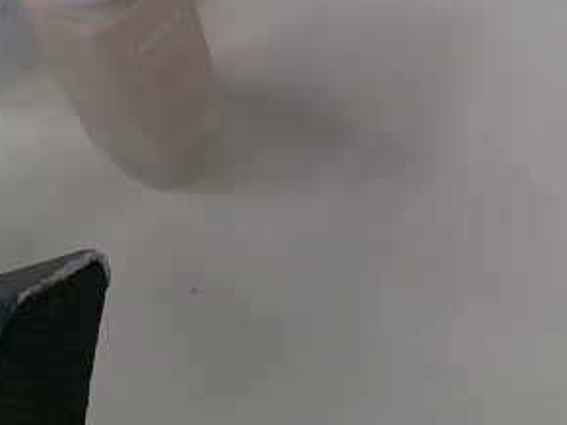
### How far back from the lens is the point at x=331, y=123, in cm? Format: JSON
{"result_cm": 22.4}

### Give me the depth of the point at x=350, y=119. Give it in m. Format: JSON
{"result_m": 0.223}

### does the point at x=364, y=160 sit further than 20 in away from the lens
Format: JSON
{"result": false}

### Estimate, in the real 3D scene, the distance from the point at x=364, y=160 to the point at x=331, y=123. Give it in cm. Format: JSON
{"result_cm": 1.7}

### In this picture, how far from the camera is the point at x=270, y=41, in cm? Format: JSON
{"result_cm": 24.5}

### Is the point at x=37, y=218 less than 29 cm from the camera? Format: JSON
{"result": true}

